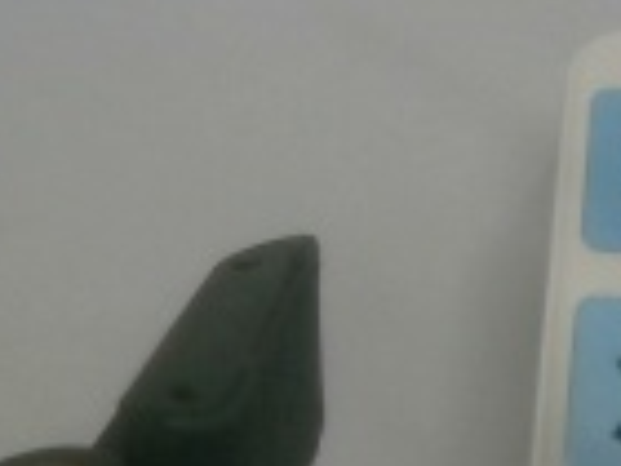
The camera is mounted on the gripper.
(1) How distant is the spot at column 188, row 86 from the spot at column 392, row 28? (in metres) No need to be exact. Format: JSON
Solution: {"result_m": 0.05}
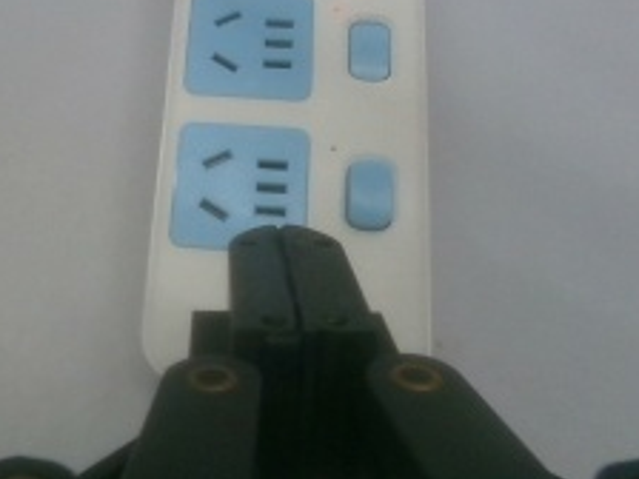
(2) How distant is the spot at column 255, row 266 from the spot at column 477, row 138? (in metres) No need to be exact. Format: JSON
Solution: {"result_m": 0.13}
